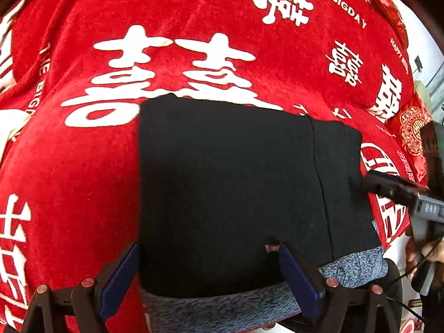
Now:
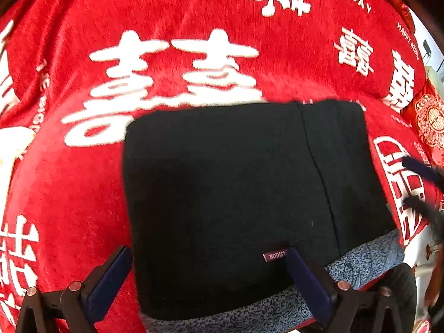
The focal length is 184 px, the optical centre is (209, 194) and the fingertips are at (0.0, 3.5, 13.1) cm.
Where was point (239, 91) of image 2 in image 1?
[236, 91]
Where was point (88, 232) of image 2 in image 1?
[86, 210]
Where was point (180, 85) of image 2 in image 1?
[182, 80]
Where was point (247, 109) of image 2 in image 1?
[256, 112]
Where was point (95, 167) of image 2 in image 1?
[96, 147]
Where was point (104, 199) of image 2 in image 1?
[105, 178]
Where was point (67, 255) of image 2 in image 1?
[61, 234]
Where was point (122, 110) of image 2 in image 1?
[125, 97]
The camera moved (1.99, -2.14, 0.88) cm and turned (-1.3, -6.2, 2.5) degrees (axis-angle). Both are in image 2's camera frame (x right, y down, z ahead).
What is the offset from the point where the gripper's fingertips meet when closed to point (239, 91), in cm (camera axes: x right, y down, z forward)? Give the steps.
Same point in image 1: (236, 91)
Lens distortion: large, but it mostly cancels out here
Without the rotation = (236, 91) rotated by (1.3, 6.2, -2.5) degrees = (252, 82)
Shift in x = 252 - 239 = 13 px
Pixels from centre = 252 - 209 = 43 px
Depth = (focal length × move right - pixels from centre × move ahead) / shift = (184 × 1.99 - 43 × 0.88) / 13 = (366.16 - 37.84) / 13 = 328.32 / 13 = 25.3 cm
Right of the camera ≈ 4.7 cm
Down from the camera ≈ -16.3 cm
From the fingertips = (right, down, depth) - fingertips = (4.7, -16.3, 25.3) - (0.0, 3.5, 13.1) = (4.7, -19.8, 12.2) cm
Is that point where the fingertips would close? no
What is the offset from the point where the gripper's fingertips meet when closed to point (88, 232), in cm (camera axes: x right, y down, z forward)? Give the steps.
Same point in image 1: (86, 210)
Lens distortion: too large to triangulate
Depth ≈ 15.0 cm
Right of the camera ≈ -12.0 cm
Down from the camera ≈ 3.7 cm
From the fingertips = (right, down, depth) - fingertips = (-12.0, 3.7, 15.0) - (0.0, 3.5, 13.1) = (-12.0, 0.2, 1.9) cm
Is that point where the fingertips would close? no
